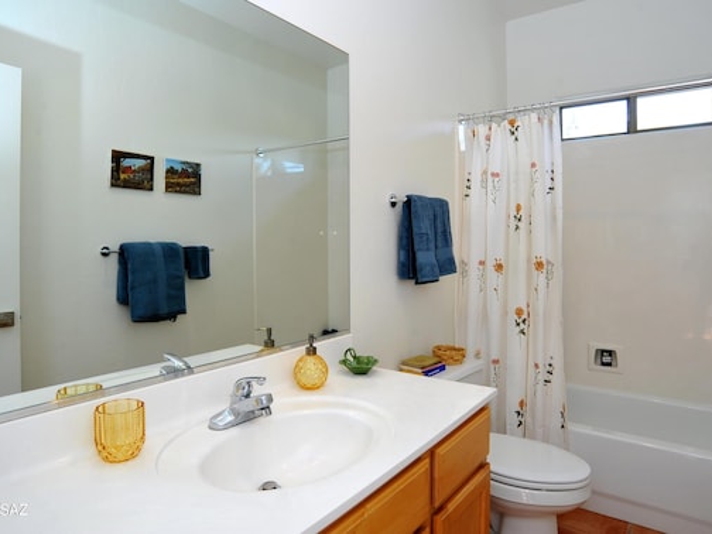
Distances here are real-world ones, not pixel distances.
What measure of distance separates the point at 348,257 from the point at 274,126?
53 cm

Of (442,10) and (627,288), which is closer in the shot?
(442,10)

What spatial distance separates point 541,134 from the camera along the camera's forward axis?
1995 millimetres

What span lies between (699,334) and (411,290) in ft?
5.69

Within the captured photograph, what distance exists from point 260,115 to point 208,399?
0.86 m

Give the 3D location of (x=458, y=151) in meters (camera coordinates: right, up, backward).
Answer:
(0.55, 0.62, -2.34)

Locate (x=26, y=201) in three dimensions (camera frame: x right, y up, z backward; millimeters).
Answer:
(-658, 131, -901)

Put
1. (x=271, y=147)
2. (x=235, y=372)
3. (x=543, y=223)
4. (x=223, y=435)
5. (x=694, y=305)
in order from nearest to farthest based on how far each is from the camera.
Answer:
(x=223, y=435) → (x=235, y=372) → (x=271, y=147) → (x=543, y=223) → (x=694, y=305)

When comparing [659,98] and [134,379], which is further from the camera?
[659,98]

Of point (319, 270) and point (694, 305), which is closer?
point (319, 270)

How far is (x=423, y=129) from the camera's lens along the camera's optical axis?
2.03 m

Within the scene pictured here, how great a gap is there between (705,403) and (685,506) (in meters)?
0.79

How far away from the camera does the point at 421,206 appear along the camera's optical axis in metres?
1.89

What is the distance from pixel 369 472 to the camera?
0.81 meters

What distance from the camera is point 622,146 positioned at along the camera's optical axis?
2.59m

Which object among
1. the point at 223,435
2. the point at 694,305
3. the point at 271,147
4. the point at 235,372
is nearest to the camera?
the point at 223,435

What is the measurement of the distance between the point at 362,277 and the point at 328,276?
0.15 m

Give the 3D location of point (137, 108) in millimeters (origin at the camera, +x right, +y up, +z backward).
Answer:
(-520, 380, -1066)

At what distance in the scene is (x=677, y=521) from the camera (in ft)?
6.16

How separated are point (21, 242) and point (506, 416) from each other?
197cm

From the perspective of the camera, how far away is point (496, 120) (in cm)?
227

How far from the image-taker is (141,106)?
1.07 meters

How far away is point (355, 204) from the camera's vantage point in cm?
166
